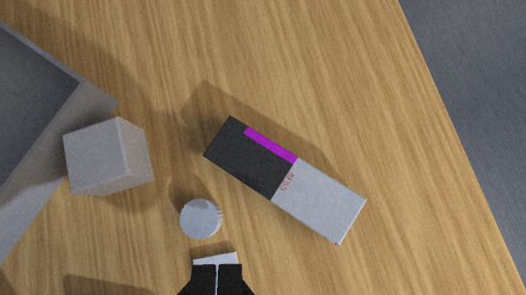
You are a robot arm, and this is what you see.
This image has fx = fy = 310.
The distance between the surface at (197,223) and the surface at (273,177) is 4.9 cm.
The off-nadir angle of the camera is 12°.
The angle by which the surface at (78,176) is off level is 0°.
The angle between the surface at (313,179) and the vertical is 90°.
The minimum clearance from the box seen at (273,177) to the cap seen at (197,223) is 1.9 cm.
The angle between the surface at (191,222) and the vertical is 90°.
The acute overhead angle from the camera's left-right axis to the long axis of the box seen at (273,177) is 33°.
